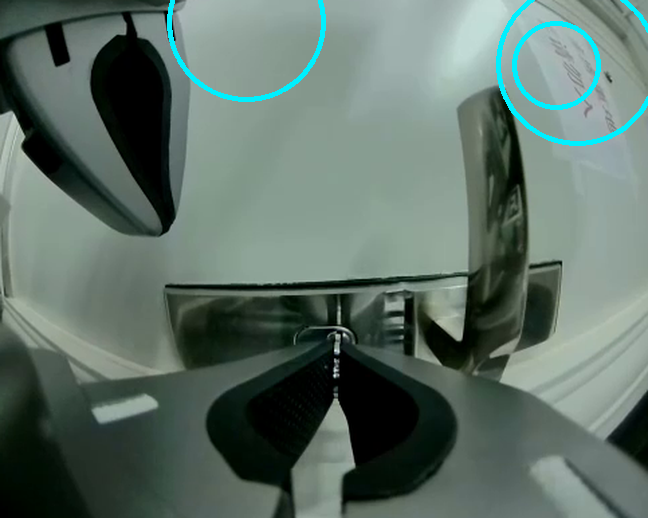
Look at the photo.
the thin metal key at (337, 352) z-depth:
107mm
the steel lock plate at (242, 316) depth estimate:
128mm
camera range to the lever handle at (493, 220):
58mm
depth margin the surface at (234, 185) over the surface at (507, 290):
78mm
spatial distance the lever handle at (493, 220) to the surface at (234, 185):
151mm
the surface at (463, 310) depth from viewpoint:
107mm
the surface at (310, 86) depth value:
121mm
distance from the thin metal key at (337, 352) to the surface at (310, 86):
179mm
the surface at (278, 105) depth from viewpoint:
125mm
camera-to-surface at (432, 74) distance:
109mm
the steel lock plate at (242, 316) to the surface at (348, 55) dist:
208mm
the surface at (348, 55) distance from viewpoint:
114mm
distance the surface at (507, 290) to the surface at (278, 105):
174mm
